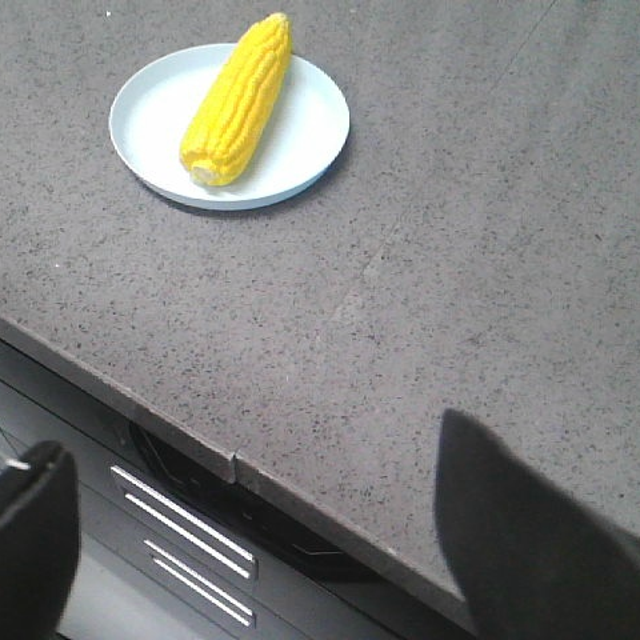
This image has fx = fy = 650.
[request] Along the tool's up/down axis, how far is the corn from the gripper's pointing line?
A) 3.0 cm up B) 3.0 cm down
[reply] A
[request] Determine the axial distance between the fingertips and the corn.
A) 18.7 cm B) 38.0 cm
[reply] B
